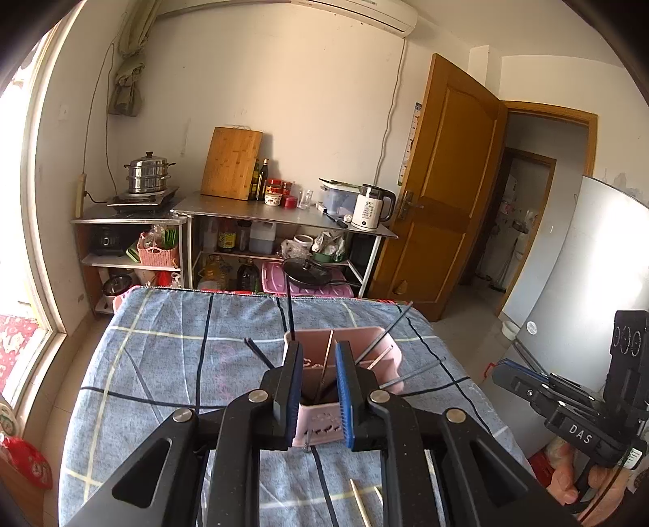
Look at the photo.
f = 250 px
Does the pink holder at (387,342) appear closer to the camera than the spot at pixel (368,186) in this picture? Yep
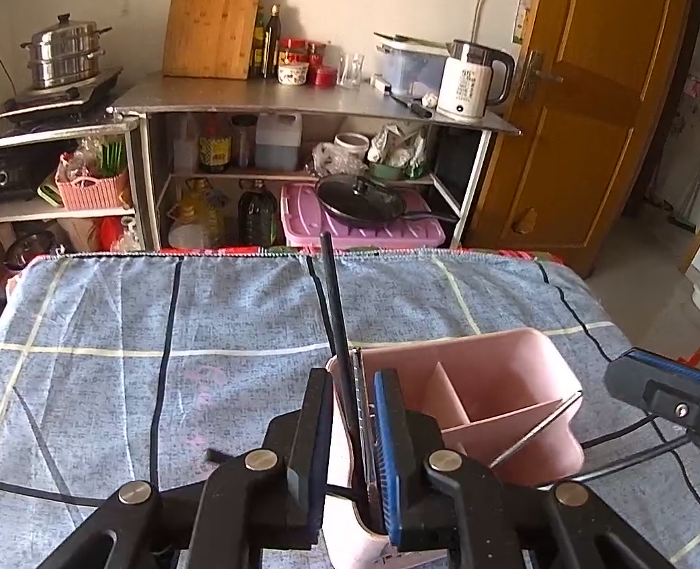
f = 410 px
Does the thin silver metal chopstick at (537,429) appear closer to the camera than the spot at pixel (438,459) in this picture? Nope
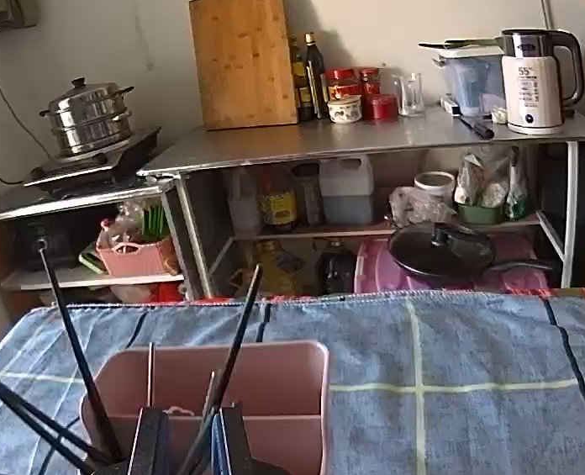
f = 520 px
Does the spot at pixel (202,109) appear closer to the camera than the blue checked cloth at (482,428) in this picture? Nope
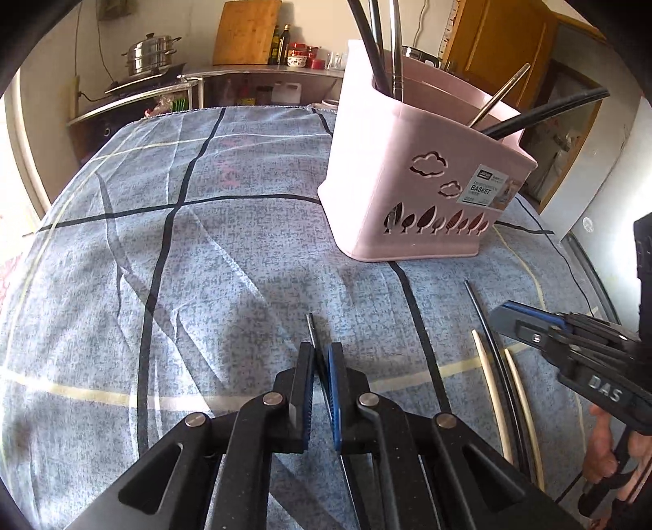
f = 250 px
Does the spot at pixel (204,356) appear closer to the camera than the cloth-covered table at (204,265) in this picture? Yep
